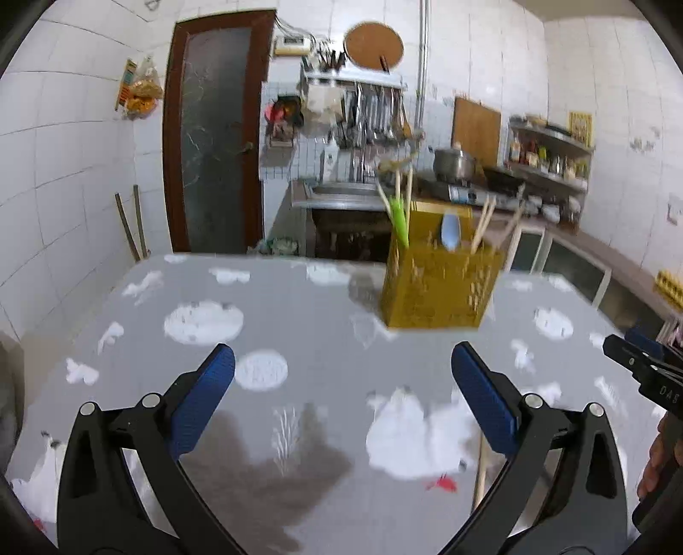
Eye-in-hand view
Question: Identify the one closer to the camera: the brown door at (213, 136) or the grey cloud-patterned table at (298, 324).
Answer: The grey cloud-patterned table.

Question: Compute the depth of pixel (332, 206) in camera coordinates.
Answer: It's about 39.6 in away.

Question: What's the depth to pixel (359, 101)?
Answer: 49.7 in, roughly.

Question: please estimate depth for the yellow perforated utensil holder at (439, 286)
Answer: Somewhere near 13.1 in.

Question: Pixel (379, 371) is less than 30 in from camera, true? Return a boolean.
Answer: True

Question: Ranking pixel (162, 188) and the wooden chopstick at (480, 477) by distance from the camera, which comes out farther?
Answer: That would be pixel (162, 188).

Question: What is the depth value of pixel (468, 204)?
Answer: 47.1 in, roughly.

